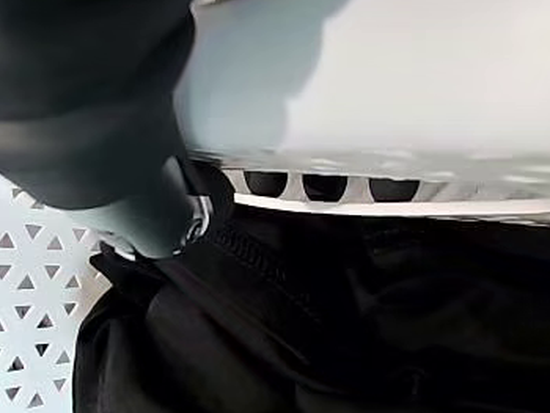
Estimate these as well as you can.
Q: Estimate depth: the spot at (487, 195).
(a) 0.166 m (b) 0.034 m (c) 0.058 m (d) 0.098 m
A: d
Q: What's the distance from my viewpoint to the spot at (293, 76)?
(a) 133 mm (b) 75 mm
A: b
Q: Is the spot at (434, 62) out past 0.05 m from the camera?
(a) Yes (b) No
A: a
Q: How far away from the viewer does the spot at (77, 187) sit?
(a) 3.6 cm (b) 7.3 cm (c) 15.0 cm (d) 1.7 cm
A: b
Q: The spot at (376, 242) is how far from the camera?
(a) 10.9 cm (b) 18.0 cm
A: b
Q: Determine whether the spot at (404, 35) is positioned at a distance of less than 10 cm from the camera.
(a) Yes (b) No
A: a
